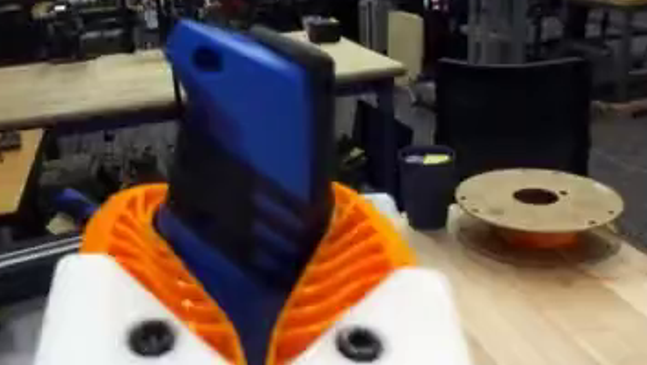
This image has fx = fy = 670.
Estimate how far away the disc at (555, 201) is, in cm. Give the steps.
True size ≈ 22.1 cm
Opposite edges: (457, 201), (622, 201)
Apparent size = 622 − 457 = 165 px
Distance = focal length × true size ÷ apparent size = 670 × 22.1 ÷ 165 = 89.7 cm
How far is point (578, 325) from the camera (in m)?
0.745
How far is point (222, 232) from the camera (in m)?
0.174
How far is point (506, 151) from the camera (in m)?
1.845
